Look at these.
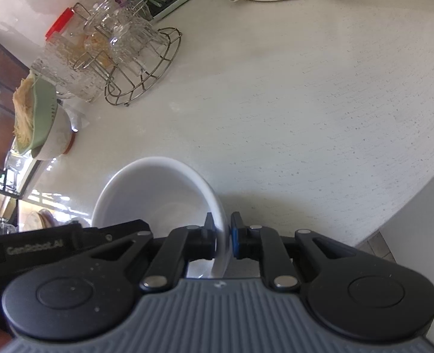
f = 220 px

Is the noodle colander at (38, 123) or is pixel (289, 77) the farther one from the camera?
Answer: The noodle colander at (38, 123).
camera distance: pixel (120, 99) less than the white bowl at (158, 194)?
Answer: No.
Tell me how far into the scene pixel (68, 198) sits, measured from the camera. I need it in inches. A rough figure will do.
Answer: 13 in.
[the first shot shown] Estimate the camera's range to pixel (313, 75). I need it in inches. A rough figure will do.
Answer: 7 in.
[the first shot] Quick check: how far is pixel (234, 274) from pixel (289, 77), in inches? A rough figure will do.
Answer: 7 in.
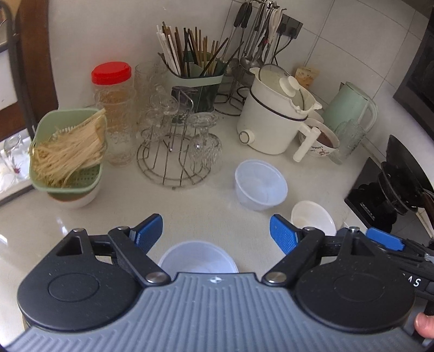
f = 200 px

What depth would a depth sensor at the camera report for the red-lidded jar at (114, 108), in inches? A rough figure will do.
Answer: 14 in.
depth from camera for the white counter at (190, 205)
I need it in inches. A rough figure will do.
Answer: 15 in.
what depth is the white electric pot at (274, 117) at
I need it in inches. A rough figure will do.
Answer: 18 in.
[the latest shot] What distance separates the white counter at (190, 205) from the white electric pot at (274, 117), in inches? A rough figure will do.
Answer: 11 in.
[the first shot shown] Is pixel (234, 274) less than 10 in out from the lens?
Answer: Yes.
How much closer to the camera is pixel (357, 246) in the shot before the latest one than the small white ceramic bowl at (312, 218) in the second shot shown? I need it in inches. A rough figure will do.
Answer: 11 in.
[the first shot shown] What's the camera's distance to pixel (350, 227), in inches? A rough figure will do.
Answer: 6 in.
